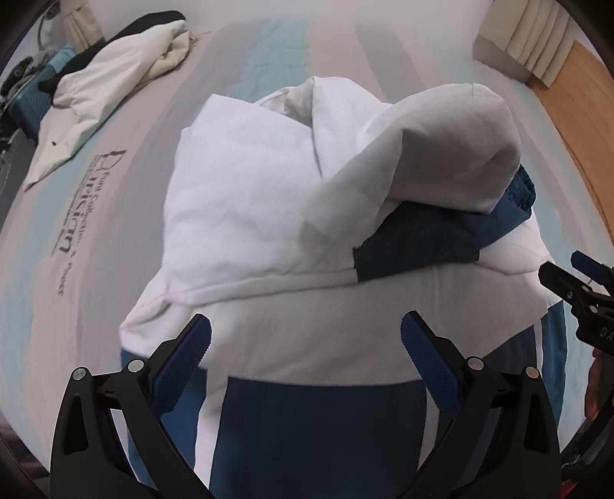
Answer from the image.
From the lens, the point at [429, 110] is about 3.8 inches away.
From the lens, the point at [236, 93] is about 13.8 inches away.
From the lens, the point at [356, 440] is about 5.6 inches away.
